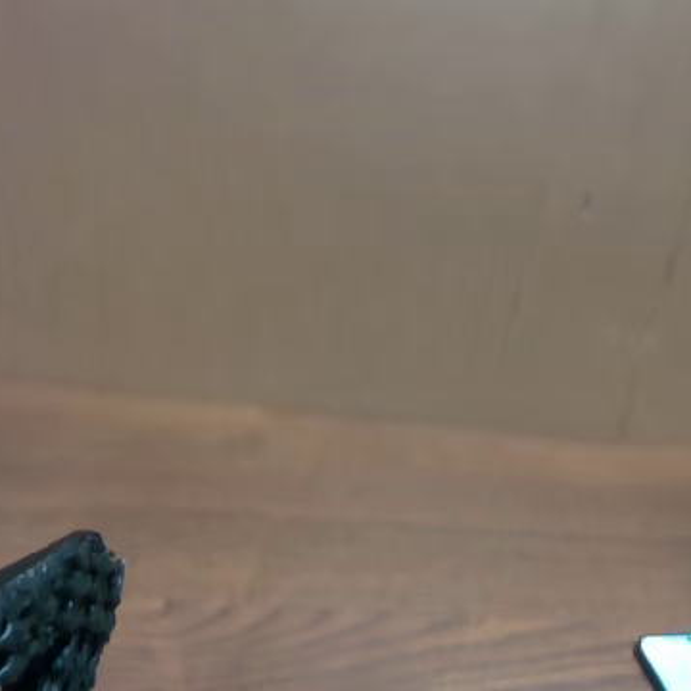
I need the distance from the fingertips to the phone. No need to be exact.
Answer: 37 centimeters
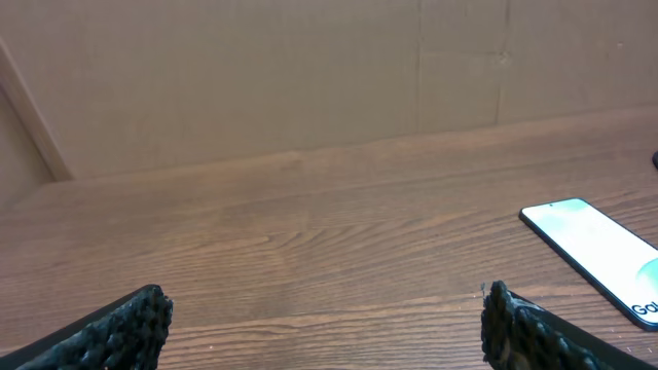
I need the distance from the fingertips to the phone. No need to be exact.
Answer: 34 centimeters
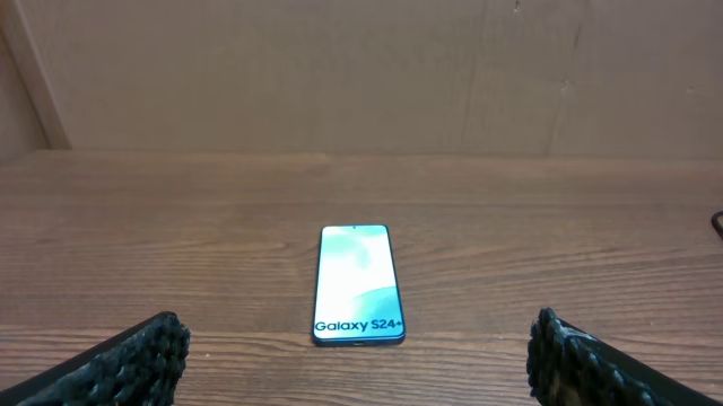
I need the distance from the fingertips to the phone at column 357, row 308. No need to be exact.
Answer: 22 centimeters
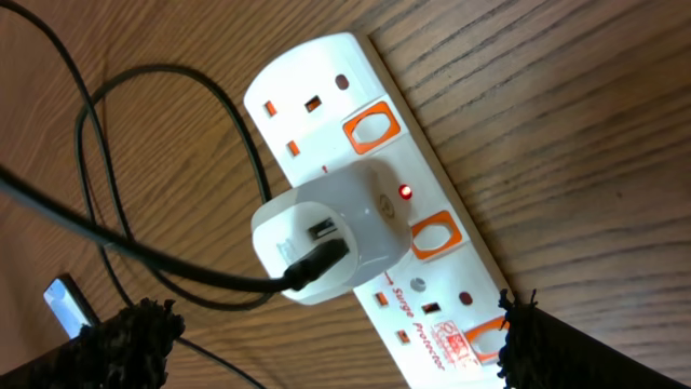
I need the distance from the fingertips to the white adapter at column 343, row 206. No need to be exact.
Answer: 5 centimeters
